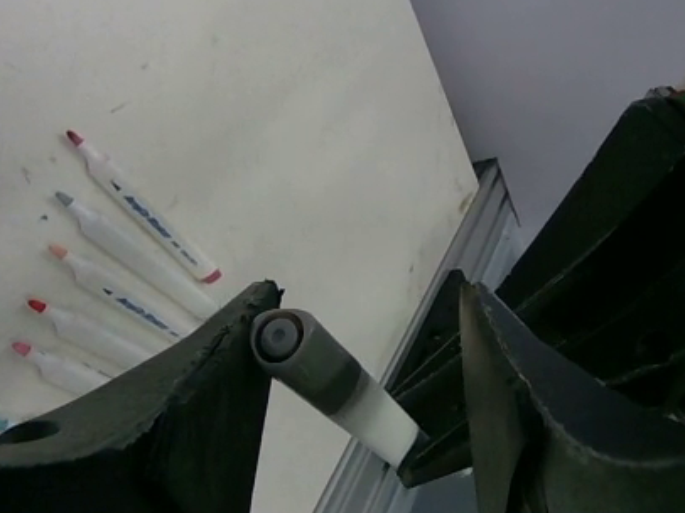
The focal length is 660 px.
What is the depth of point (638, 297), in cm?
17.6
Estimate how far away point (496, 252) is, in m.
0.757
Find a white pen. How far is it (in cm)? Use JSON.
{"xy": [105, 172], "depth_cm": 31.8}
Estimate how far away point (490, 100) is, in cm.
75.5
